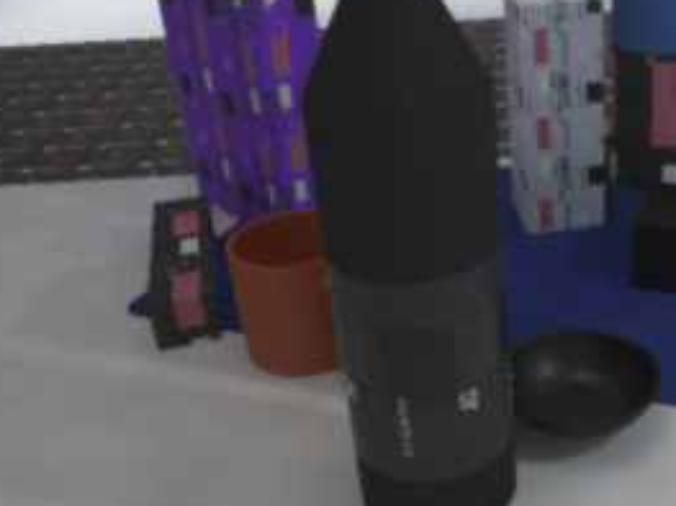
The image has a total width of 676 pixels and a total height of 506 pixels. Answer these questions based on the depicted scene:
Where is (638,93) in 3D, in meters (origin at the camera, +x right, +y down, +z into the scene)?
(0.232, -0.124, 0.708)

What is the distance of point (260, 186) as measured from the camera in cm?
81.7

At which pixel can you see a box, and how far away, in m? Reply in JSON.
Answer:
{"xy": [183, 273], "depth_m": 0.726}

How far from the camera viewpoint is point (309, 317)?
0.627m

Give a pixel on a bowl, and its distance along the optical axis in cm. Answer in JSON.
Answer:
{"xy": [582, 383], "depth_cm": 58.7}

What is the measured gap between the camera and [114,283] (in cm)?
81.4

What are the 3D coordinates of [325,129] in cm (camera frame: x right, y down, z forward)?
(-0.5, -5.3, 41.2)

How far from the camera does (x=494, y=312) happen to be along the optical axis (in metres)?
0.455

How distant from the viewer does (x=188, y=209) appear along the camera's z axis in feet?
2.730

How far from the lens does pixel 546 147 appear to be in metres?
0.753

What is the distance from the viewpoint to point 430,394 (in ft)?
1.495

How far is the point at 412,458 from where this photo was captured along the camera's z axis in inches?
18.73
